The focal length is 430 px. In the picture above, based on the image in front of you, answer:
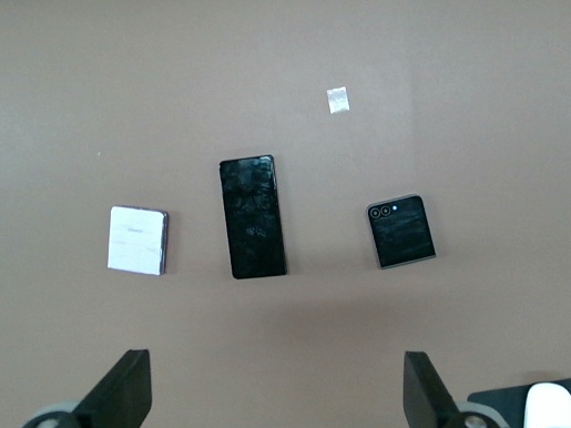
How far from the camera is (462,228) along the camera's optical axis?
53.8 centimetres

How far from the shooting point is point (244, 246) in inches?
22.44

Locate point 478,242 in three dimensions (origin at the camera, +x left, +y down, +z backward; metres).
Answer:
(-0.247, 0.036, -0.538)

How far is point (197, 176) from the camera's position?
57.1cm

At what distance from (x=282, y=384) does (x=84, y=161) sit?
15.89 inches

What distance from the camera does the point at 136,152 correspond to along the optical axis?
22.69 inches

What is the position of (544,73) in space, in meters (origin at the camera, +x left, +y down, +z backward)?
(-0.316, -0.171, -0.501)

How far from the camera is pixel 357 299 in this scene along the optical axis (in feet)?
1.861

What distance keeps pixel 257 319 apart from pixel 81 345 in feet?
0.843

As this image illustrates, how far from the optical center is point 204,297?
23.34 inches

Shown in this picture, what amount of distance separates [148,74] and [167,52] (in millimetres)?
39

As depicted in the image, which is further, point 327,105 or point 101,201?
point 101,201

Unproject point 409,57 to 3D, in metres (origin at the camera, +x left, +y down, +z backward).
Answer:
(-0.154, -0.194, -0.517)

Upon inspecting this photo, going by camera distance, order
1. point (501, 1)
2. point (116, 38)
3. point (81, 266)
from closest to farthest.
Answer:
point (501, 1), point (116, 38), point (81, 266)

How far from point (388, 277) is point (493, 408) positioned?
221mm

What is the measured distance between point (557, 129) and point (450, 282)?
0.758 ft

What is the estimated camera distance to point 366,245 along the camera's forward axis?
1.825ft

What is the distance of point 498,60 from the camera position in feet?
1.657

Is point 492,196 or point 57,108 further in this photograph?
point 57,108

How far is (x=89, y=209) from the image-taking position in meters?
0.595

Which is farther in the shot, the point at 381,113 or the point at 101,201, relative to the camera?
the point at 101,201

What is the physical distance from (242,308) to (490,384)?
0.344 m

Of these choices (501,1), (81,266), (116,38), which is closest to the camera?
(501,1)
